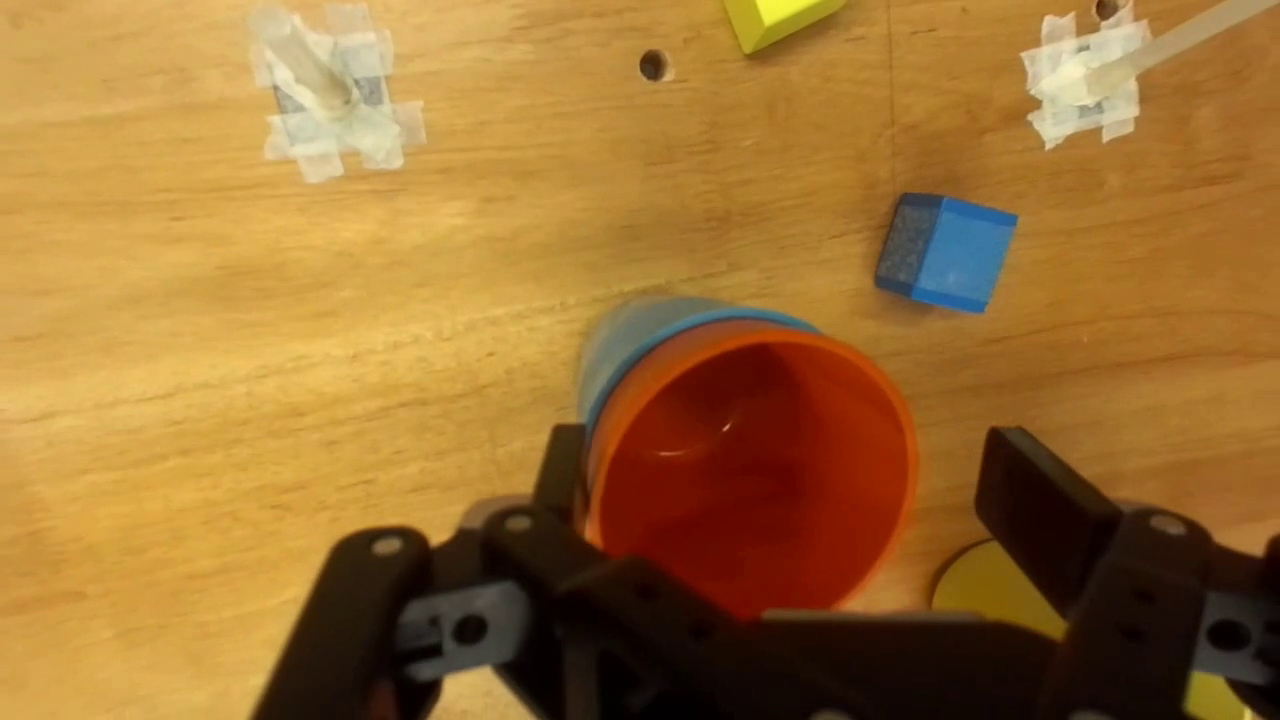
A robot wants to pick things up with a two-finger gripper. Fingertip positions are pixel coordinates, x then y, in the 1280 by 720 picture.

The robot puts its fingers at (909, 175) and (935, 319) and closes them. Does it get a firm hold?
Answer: Yes

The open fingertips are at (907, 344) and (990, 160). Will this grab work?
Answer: Yes

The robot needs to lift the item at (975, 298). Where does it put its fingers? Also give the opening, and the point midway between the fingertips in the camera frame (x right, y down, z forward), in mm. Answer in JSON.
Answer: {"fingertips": [[842, 238], [1007, 261]], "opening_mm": 64, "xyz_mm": [100, -40, 260]}

